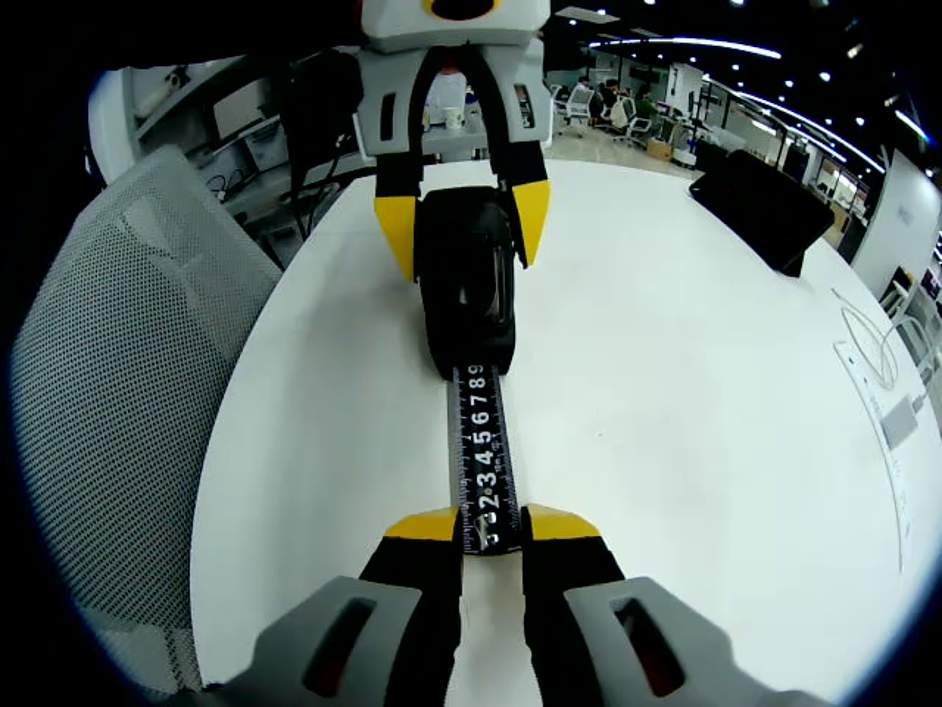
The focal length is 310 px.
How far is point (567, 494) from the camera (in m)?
0.129
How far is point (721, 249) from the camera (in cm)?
27.3
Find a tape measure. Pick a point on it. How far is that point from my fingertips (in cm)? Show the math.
Where the fingertips would meet: pixel (492, 504), depth ≈ 12.5 cm
Tape measure: pixel (486, 472), depth ≈ 12.8 cm
Ahead = object depth − fingertip depth = 12.8 − 12.5 = 0.3 cm
Right of the fingertips ≈ -0.3 cm
Down from the fingertips ≈ -1.5 cm
Straight-line distance = √(ahead² + right² + down²) = √(0.3² + (-0.3)² + (-1.5)²) = 1.6 cm
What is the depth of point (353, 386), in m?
0.170
